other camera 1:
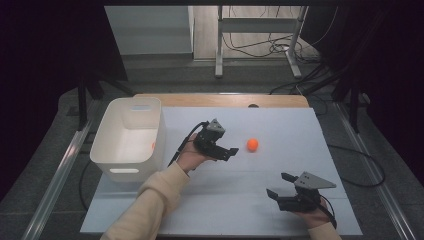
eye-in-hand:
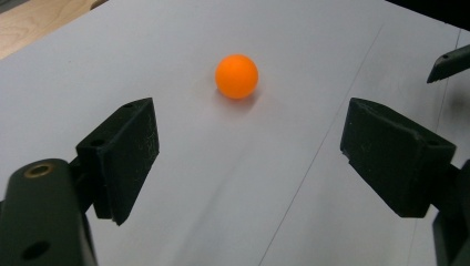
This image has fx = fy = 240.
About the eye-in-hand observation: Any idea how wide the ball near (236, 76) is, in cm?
3.8 cm
